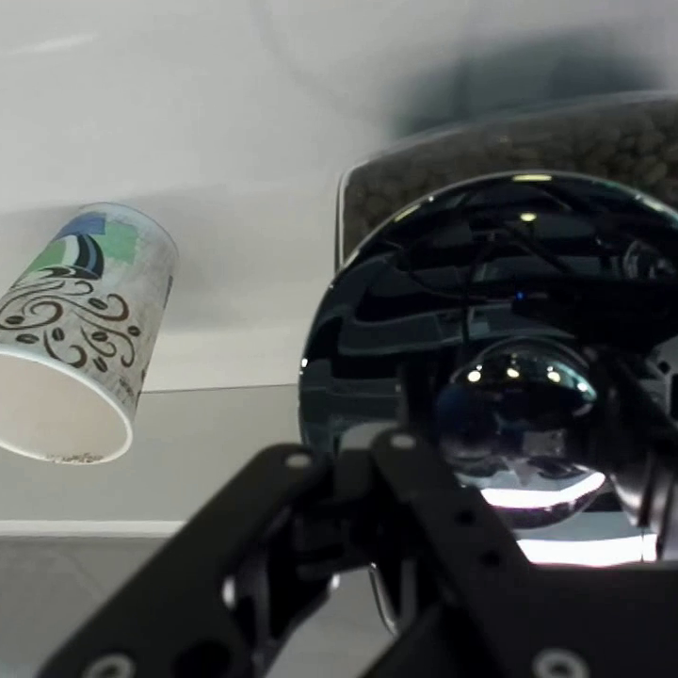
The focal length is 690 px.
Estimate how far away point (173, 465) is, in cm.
44.5
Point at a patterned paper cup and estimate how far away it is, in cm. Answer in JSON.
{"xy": [67, 330], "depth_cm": 29.5}
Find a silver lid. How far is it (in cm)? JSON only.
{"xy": [529, 249], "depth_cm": 17.5}
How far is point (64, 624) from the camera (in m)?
0.422
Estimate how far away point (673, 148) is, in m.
0.213
